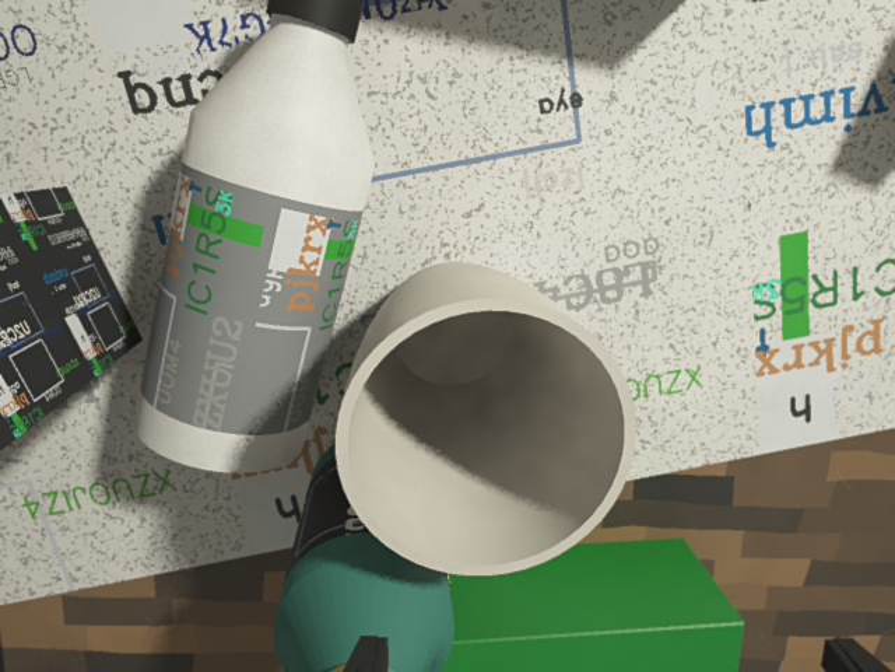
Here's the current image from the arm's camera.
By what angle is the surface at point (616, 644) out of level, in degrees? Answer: ~0 deg.
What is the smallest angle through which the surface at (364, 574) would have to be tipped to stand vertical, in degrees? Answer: ~32 deg.
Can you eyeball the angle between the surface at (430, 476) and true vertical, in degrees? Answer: ~4 deg.
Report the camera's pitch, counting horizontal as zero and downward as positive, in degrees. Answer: ~73 deg.
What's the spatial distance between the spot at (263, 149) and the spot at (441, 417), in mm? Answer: ~124 millimeters.
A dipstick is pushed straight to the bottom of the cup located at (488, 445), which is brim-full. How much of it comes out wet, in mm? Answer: ~115 millimeters.
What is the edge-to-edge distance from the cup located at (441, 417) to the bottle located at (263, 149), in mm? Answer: ~14 millimeters.
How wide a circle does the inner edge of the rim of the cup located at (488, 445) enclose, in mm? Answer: ~74 millimeters.
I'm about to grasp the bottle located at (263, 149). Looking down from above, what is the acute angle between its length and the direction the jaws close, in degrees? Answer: ~73 deg.
